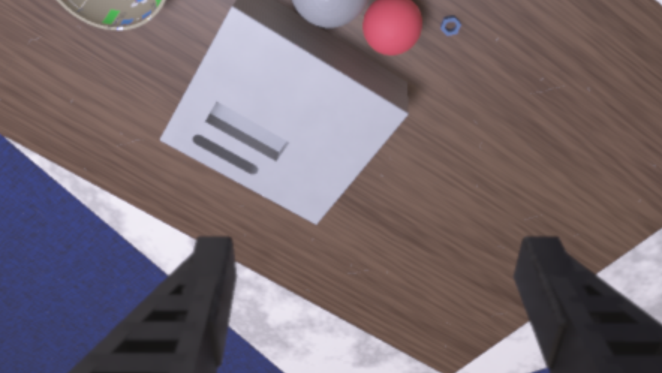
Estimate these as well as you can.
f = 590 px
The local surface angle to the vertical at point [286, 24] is 0 deg.
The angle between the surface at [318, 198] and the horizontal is 0 deg.
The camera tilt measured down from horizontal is 53 deg.
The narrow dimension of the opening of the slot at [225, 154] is 0.01 m.
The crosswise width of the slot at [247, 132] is 0.02 m.
